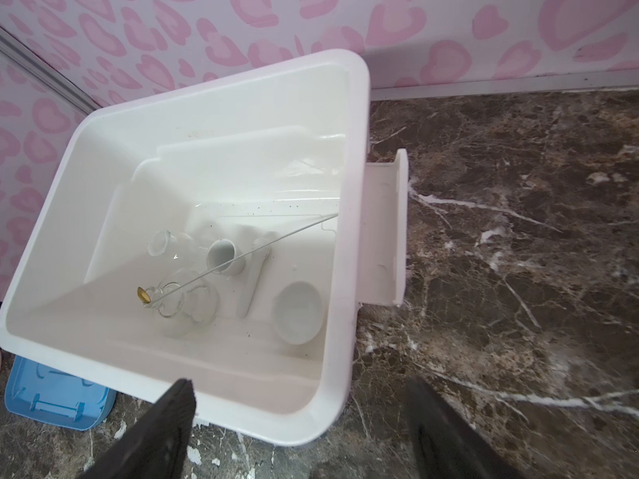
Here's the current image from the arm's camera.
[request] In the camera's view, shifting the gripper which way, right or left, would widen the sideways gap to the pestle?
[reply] right
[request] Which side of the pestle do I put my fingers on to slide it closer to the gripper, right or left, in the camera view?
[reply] left
